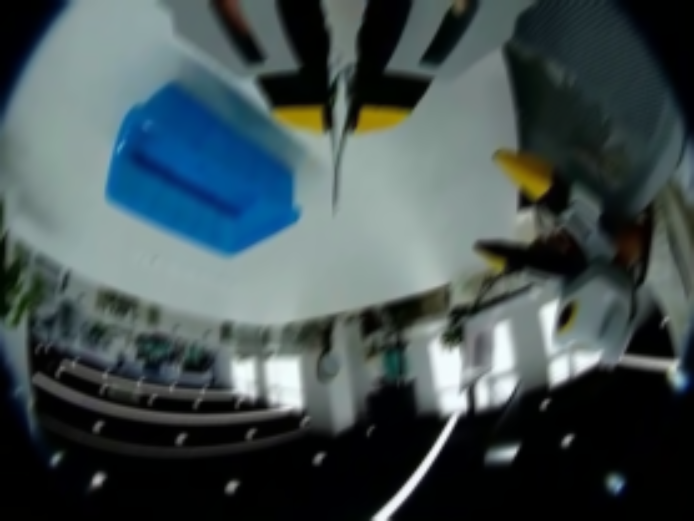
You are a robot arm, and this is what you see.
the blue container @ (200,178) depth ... 192 mm.
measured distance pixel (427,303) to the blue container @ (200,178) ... 2894 mm.
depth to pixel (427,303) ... 2766 mm.
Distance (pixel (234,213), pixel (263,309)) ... 547 mm.
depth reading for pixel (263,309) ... 727 mm.
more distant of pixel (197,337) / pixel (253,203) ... Pixel (197,337).
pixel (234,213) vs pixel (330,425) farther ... Pixel (330,425).
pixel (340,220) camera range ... 298 mm.
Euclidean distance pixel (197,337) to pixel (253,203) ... 2620 mm.
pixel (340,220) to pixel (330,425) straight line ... 4463 mm.
